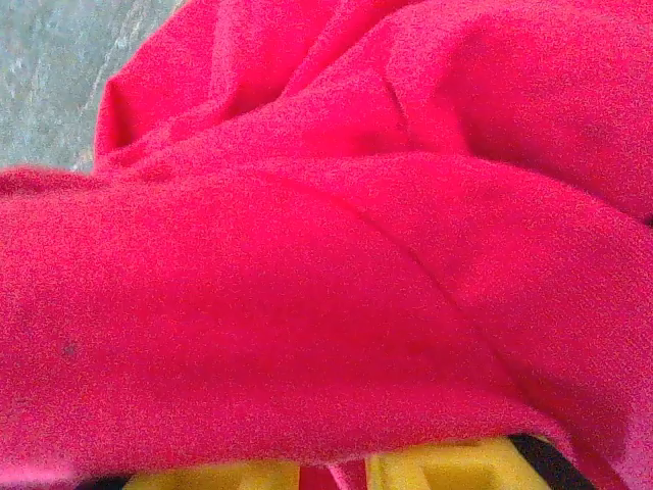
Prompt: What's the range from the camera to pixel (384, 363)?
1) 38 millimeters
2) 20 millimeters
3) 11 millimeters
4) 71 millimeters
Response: 4) 71 millimeters

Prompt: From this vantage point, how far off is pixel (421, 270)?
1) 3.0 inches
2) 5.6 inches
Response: 1) 3.0 inches

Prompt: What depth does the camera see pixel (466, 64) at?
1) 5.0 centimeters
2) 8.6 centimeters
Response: 2) 8.6 centimeters

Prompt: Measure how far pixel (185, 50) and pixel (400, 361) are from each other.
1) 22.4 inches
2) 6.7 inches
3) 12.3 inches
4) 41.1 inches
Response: 2) 6.7 inches

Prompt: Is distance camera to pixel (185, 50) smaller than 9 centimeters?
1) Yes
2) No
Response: 2) No

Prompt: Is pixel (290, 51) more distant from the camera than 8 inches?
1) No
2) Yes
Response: 1) No

